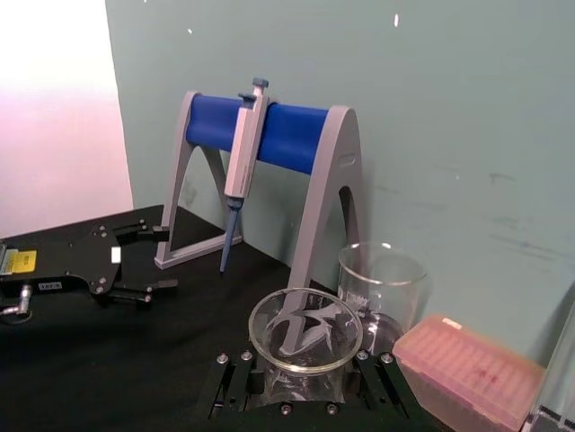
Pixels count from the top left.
How much more remote from the camera is the surface at (69, 192) than the surface at (268, 139)? Reply in plain English.
The surface at (69, 192) sits 55 cm further back.
Which is the more faraway one, the surface at (37, 258) or the surface at (418, 117)? Reply in plain English.
The surface at (418, 117) is the farther one.
The surface at (268, 139) is how far from the surface at (37, 258)? Reply in plain English.
Approximately 26 cm.
Depth of the surface at (377, 288) from the viewer? Reply in plain English.
Roughly 35 cm.
the depth at the surface at (509, 199)? Reply in plain English.
About 33 cm.
What is the distance between the camera and the surface at (552, 46)? Reply in plain English.
Approximately 29 cm.
